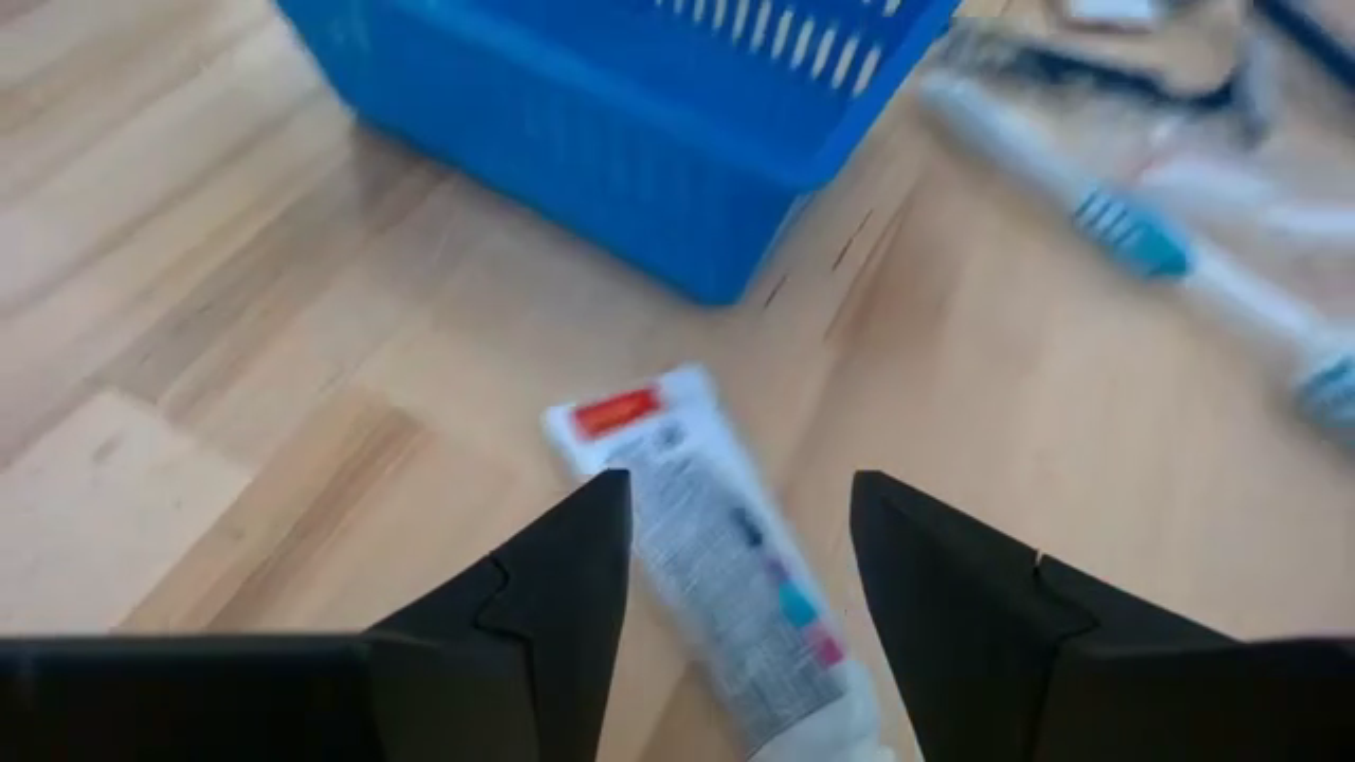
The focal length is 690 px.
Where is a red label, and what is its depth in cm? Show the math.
Location: (619, 411)
Endpoints: (579, 425), (658, 399)
Span in pixels = sqrt((658 - 579)**2 + (425 - 399)**2) = 83 px
Physical span ~ 1.8 cm
Distance = focal length * physical span / span in pixels = 690 * 1.8 / 83 = 15.0 cm
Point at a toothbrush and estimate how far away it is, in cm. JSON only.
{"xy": [1186, 263], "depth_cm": 17.9}
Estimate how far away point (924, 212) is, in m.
0.193
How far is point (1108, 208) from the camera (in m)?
0.188
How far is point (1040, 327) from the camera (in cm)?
17.6
